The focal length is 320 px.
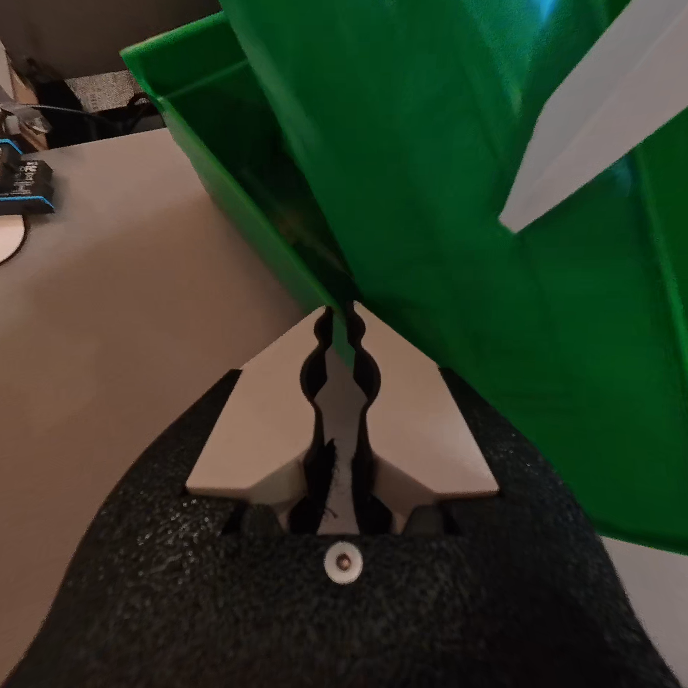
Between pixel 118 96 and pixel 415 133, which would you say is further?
pixel 118 96

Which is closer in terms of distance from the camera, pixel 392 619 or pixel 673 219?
pixel 392 619

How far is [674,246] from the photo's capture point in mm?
194

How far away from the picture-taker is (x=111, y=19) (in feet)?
0.92

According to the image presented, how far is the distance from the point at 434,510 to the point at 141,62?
26.1 cm

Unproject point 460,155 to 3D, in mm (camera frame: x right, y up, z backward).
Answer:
(30, 49, -83)

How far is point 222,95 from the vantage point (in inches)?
8.36

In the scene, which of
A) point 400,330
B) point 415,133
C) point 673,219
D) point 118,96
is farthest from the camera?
point 118,96

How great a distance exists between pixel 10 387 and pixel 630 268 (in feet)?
1.10

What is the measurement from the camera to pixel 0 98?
23.9cm

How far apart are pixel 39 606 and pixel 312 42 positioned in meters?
0.33

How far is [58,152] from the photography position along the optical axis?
259 millimetres

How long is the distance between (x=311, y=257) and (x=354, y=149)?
0.16 meters

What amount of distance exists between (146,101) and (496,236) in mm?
370

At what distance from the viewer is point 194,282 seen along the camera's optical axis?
0.821 feet

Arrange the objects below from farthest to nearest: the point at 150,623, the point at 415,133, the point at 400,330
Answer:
1. the point at 400,330
2. the point at 415,133
3. the point at 150,623

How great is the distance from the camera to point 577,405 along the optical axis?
0.332ft

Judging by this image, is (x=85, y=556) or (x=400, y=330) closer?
(x=85, y=556)

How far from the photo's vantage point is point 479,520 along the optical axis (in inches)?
2.37

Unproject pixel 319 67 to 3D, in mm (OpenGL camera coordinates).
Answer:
(-7, 82, -94)

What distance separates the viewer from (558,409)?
10.7 cm

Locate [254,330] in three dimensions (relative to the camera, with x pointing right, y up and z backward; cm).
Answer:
(-7.0, 1.1, -24.8)

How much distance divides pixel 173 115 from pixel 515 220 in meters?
0.19
